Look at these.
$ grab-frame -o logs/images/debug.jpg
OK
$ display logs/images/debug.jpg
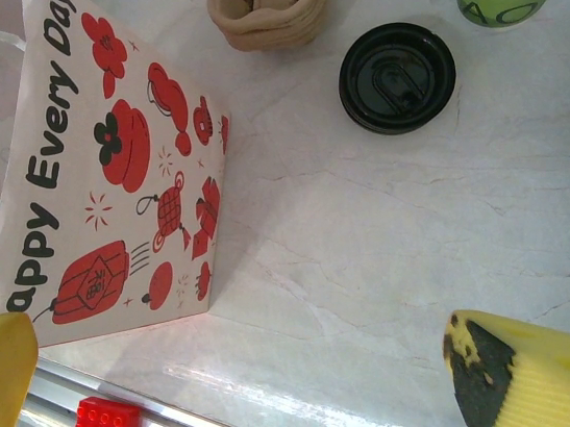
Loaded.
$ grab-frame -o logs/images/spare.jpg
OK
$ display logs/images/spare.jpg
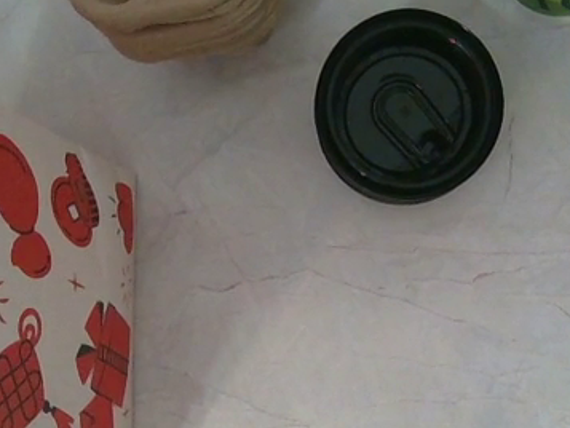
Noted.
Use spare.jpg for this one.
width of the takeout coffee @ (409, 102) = 9 cm
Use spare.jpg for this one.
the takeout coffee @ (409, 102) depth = 32 cm
